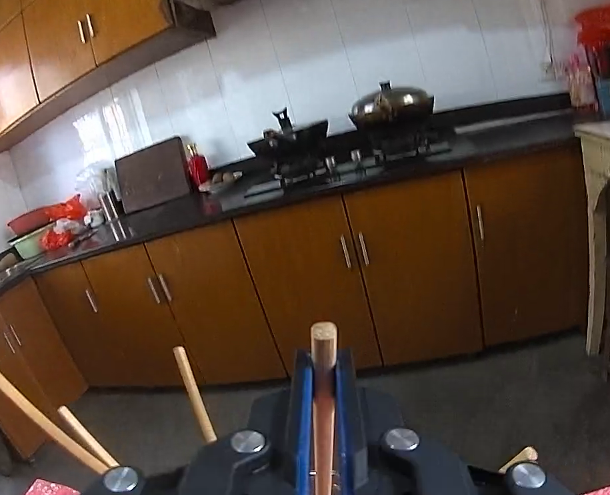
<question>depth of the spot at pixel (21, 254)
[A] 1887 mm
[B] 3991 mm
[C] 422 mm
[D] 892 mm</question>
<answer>[A]</answer>
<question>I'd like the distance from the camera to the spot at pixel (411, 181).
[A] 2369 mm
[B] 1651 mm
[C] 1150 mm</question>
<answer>[C]</answer>
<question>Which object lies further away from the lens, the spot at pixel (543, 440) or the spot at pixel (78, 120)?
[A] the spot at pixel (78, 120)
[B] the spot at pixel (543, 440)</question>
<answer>[A]</answer>
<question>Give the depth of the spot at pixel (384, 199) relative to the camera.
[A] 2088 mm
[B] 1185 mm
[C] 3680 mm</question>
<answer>[B]</answer>
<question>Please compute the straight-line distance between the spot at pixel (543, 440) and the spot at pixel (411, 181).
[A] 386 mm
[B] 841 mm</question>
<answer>[B]</answer>
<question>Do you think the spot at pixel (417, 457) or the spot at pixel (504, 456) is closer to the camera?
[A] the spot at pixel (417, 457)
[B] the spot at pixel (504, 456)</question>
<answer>[A]</answer>
